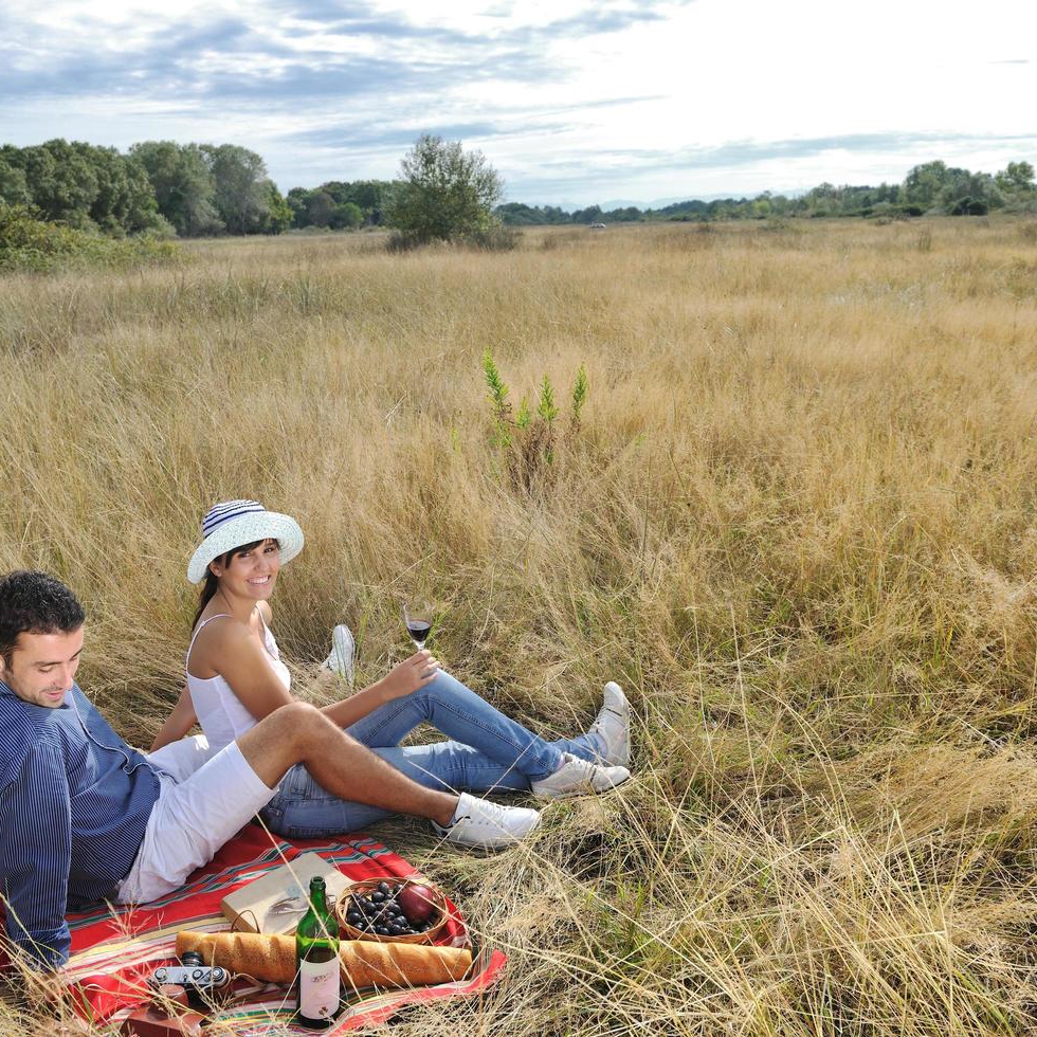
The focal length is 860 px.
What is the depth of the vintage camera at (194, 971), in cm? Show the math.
Edges: (153, 970), (230, 978)
True span ≈ 18.6 cm
Apparent span = √((230 − 153)² + (978 − 970)²) = 77 px
Distance = focal length × true span / apparent span = 860 × 18.6 / 77 = 207.7 cm
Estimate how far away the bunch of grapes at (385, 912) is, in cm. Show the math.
Edges: (344, 907), (438, 910)
True span ≈ 25.8 cm
Apparent span = √((438 − 344)² + (910 − 907)²) = 94 px
Distance = focal length × true span / apparent span = 860 × 25.8 / 94 = 236.0 cm
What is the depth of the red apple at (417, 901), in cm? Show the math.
Edges: (410, 881), (429, 924)
True span ≈ 13.0 cm
Apparent span = √((429 − 410)² + (924 − 881)²) = 47 px
Distance = focal length × true span / apparent span = 860 × 13.0 / 47 = 237.9 cm
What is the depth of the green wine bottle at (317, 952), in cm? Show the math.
Edges: (316, 876), (319, 1028)
True span ≈ 35.7 cm
Apparent span = √((319 − 316)² + (1028 − 876)²) = 152 px
Distance = focal length × true span / apparent span = 860 × 35.7 / 152 = 202.0 cm
